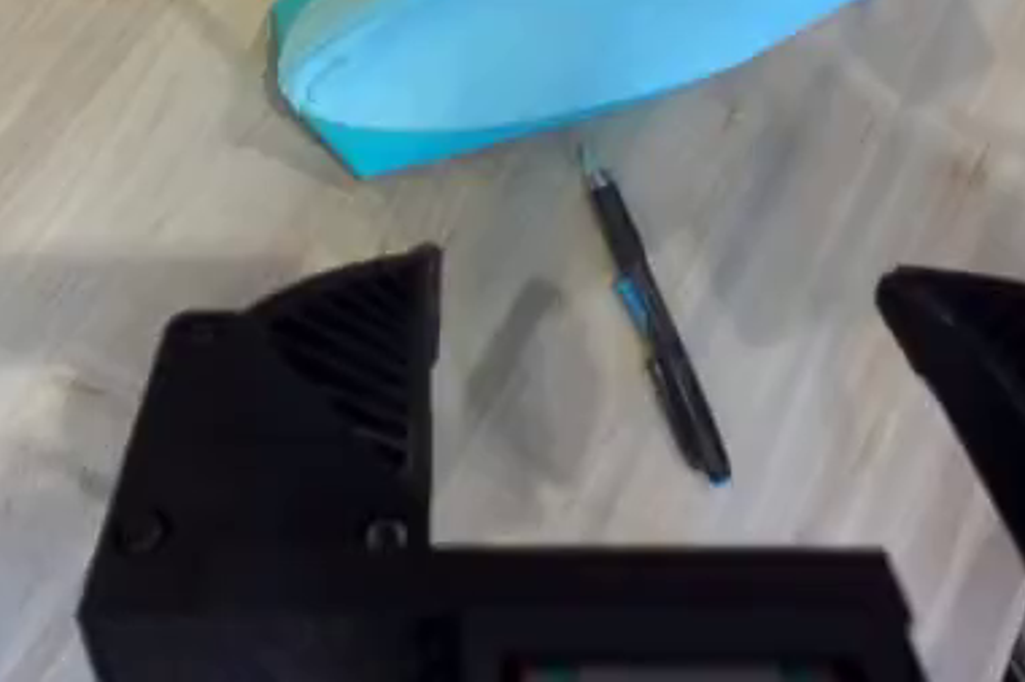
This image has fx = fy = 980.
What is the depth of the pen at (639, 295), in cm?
39.0
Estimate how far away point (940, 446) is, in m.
0.437
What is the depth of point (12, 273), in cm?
32.5
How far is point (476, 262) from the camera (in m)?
0.380
